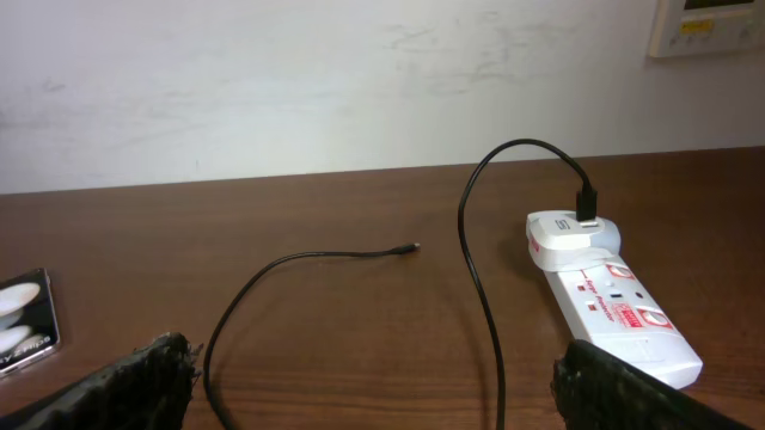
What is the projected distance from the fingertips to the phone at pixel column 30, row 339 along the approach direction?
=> I'd say 20.3 centimetres.
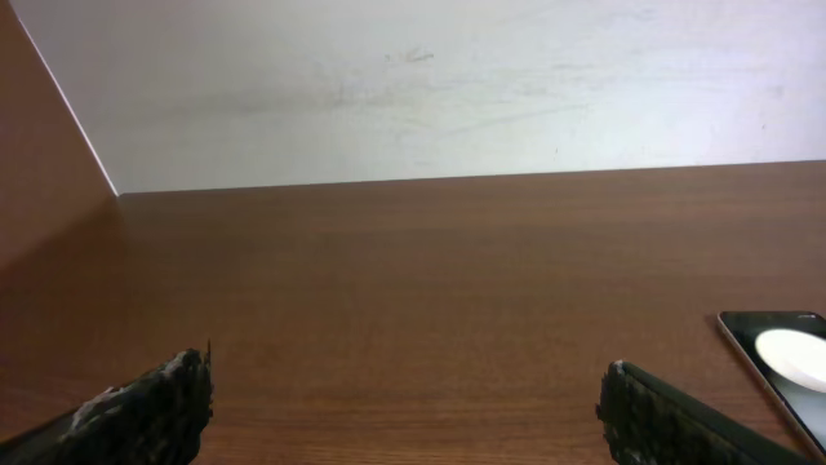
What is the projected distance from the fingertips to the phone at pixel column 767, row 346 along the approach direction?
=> I'd say 16.6 centimetres.
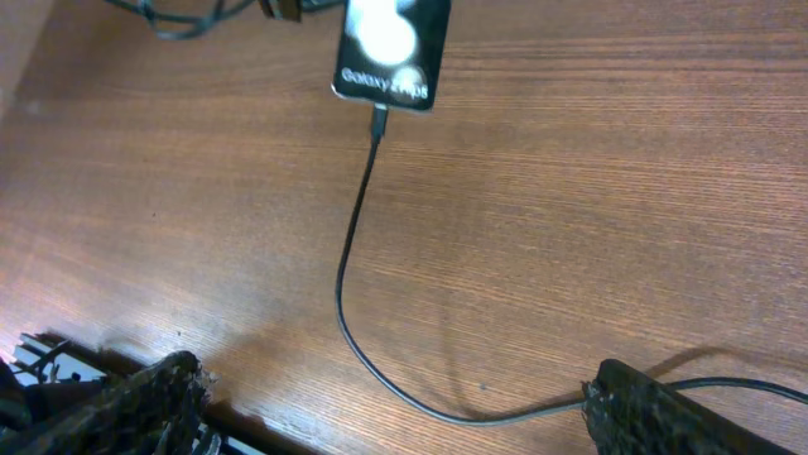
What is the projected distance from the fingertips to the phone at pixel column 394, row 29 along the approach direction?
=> I'd say 22.6 centimetres.
